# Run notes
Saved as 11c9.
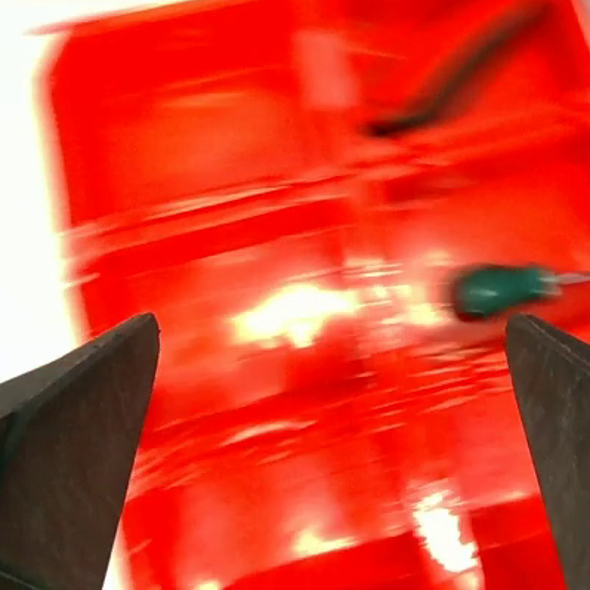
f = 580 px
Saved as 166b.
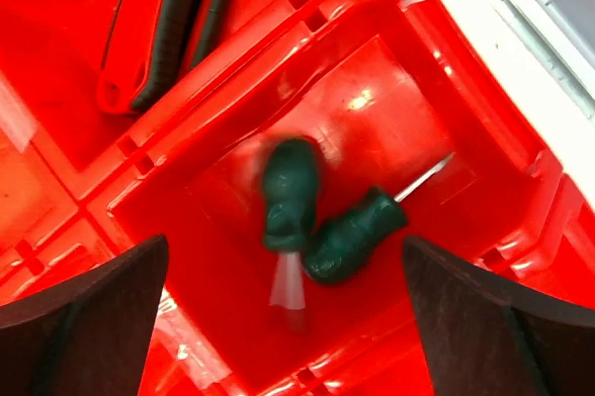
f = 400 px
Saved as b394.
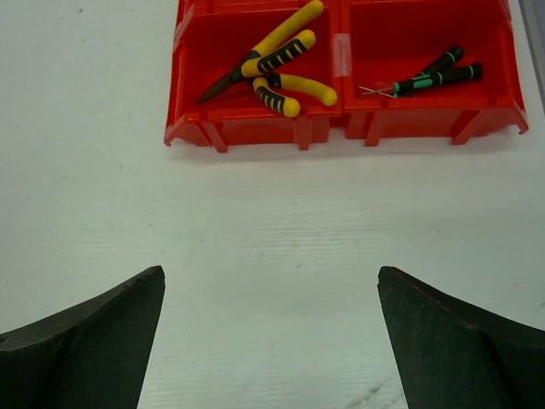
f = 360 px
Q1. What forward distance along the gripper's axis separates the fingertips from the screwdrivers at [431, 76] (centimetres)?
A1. 26 centimeters.

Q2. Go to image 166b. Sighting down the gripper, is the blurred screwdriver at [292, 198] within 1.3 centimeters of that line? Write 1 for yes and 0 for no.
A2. 0

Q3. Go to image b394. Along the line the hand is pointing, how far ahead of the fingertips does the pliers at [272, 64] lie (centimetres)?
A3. 22 centimeters.

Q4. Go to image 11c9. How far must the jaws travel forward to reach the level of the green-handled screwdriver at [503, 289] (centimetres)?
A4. 11 centimeters.

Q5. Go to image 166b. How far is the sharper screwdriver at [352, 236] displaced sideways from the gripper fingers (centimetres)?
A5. 3 centimeters to the right.

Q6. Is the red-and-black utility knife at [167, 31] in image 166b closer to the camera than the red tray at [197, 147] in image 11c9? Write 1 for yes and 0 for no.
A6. 1

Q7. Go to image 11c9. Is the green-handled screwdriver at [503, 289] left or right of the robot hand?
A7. Right.

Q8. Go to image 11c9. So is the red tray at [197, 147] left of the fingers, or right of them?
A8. Left.

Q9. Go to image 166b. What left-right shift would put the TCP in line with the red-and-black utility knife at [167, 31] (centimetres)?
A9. 5 centimeters to the left.

